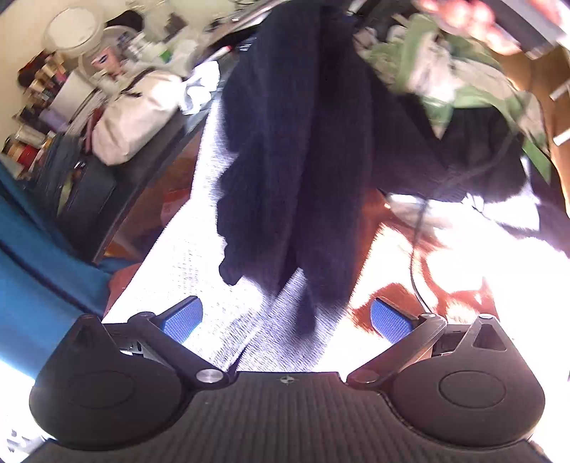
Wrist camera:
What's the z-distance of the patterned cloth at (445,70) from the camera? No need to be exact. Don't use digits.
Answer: Twenty-four centimetres
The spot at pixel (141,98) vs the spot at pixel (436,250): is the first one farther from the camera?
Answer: Yep
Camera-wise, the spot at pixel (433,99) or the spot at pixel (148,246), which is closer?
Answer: The spot at pixel (433,99)
